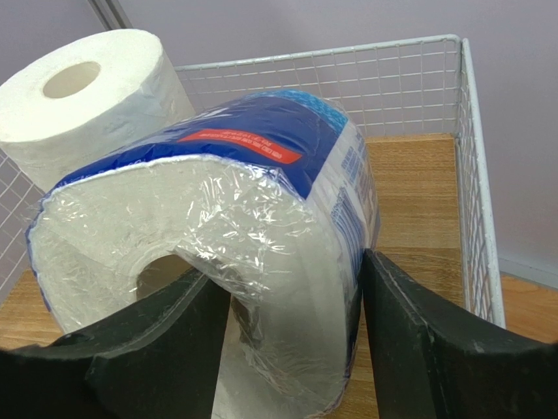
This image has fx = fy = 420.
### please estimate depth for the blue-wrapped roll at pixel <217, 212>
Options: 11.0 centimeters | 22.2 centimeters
11.0 centimeters

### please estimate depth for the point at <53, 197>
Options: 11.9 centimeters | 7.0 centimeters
11.9 centimeters

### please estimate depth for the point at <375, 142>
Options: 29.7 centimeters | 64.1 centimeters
29.7 centimeters

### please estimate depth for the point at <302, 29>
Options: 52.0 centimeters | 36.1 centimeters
52.0 centimeters

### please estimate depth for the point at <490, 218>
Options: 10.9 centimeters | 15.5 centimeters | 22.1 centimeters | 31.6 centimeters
15.5 centimeters

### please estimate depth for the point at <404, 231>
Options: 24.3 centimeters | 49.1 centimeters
24.3 centimeters

